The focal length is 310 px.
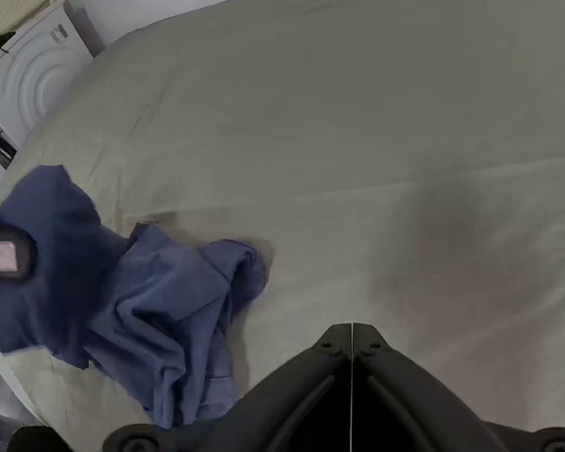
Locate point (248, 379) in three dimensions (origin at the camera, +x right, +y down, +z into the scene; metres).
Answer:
(-0.030, 0.115, 0.214)

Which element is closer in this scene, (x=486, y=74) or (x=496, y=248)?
(x=496, y=248)

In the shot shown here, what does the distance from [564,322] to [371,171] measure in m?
0.204

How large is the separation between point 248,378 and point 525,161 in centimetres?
29.5

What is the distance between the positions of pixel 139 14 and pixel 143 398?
4.621 ft

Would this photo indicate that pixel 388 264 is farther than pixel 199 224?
No

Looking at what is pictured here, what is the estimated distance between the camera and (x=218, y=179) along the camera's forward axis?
32.6 centimetres

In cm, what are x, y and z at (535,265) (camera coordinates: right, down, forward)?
(17.9, 3.5, 16.8)

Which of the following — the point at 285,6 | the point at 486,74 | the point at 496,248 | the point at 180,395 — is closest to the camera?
the point at 496,248

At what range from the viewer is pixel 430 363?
0.567 ft

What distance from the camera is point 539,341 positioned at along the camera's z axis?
14.6 centimetres

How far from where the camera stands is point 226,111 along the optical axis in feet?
1.292

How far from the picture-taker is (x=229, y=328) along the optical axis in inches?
9.46

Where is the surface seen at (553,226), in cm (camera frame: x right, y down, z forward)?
(20.8, 0.7, 17.2)

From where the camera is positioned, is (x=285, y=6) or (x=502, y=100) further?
(x=285, y=6)

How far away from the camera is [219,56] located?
520 millimetres

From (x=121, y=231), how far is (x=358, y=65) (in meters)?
0.365

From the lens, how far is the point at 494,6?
352 mm

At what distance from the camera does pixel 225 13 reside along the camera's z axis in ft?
2.423

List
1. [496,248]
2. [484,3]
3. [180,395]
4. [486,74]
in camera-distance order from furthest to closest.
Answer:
[484,3] > [486,74] > [180,395] > [496,248]

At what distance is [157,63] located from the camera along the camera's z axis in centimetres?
64.2

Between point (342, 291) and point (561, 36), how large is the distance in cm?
49.6

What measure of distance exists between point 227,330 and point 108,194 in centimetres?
28.4
